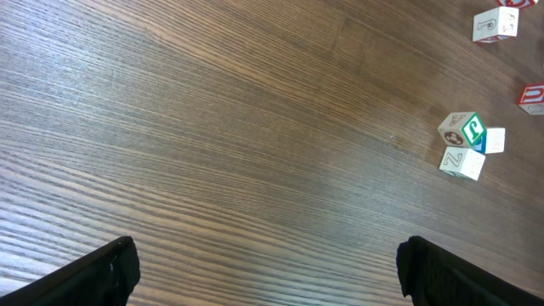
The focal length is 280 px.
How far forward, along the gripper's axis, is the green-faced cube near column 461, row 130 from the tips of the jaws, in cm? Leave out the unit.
21.3

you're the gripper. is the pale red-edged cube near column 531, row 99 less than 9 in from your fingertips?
no

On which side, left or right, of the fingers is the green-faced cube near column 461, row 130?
right

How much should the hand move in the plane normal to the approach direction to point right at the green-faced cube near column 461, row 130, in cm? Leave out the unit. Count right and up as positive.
21.0, -3.8

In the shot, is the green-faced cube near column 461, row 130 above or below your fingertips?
above

